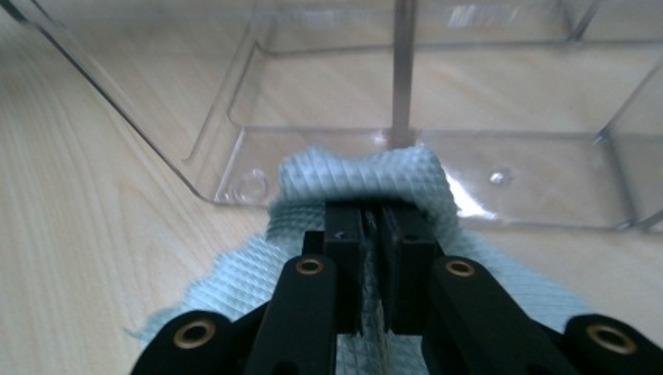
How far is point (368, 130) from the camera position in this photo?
0.154 m

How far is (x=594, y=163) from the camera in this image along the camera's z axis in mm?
131

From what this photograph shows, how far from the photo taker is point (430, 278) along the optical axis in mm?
70

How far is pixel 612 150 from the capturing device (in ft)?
0.438

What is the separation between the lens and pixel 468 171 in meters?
0.137

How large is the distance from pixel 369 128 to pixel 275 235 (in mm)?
71

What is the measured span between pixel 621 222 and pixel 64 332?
0.663ft

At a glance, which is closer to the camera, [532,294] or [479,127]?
[532,294]

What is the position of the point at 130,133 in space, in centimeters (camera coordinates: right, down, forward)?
(-10.2, -2.8, 17.2)

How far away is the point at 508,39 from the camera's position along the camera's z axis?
175 mm

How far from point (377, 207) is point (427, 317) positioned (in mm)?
32

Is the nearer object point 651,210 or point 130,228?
point 651,210

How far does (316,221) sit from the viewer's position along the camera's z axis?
0.100 m

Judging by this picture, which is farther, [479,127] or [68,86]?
[68,86]

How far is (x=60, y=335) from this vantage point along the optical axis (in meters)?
0.121

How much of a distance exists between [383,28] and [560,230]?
13.8cm

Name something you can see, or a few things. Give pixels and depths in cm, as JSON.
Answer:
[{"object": "pale blue cloth", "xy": [352, 183], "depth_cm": 9.4}]

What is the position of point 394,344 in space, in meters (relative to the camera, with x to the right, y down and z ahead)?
(0.016, 0.039, 0.085)
